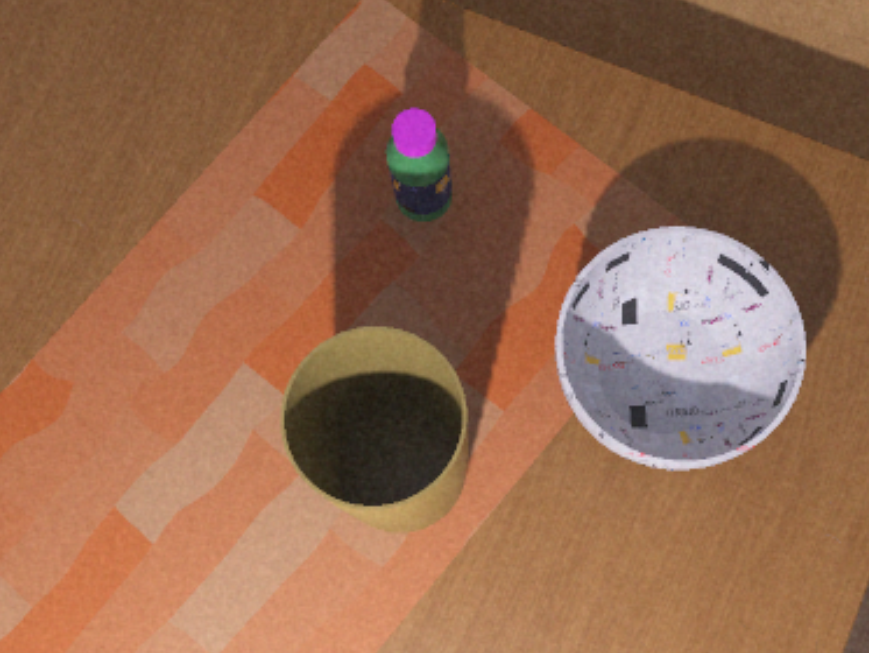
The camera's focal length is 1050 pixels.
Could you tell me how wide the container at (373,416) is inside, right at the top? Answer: 0.103 meters
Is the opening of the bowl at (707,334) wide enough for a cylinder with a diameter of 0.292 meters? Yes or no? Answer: No
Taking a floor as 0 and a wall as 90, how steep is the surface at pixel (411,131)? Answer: 1 degree
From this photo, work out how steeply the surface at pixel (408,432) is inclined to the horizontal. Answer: 0 degrees
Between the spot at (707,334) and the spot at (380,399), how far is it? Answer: 0.250 meters
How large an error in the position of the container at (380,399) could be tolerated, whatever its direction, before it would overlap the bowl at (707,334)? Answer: 0.072 meters
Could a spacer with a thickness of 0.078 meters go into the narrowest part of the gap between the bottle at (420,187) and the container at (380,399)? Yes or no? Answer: Yes
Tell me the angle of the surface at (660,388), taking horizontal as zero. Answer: 0 degrees
